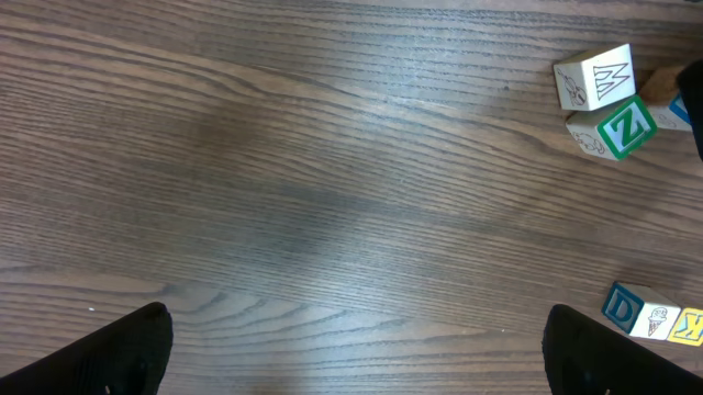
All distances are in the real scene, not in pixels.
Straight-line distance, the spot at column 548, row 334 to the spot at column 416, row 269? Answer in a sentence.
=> Measured point to point, the spot at column 548, row 334 and the spot at column 416, row 269 are 17.9 centimetres apart.
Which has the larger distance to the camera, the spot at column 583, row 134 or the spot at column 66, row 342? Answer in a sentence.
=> Of the spot at column 583, row 134 and the spot at column 66, row 342, the one with the larger depth is the spot at column 66, row 342.
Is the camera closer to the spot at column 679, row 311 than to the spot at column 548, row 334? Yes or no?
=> no
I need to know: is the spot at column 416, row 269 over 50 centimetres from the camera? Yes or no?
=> no
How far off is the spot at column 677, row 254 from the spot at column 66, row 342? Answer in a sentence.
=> The real-world distance between the spot at column 66, row 342 and the spot at column 677, row 254 is approximately 47.9 centimetres.
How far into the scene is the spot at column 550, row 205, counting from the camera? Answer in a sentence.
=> The spot at column 550, row 205 sits 26.1 centimetres from the camera.
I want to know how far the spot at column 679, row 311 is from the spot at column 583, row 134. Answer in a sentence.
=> The distance from the spot at column 679, row 311 to the spot at column 583, row 134 is 15.6 centimetres.
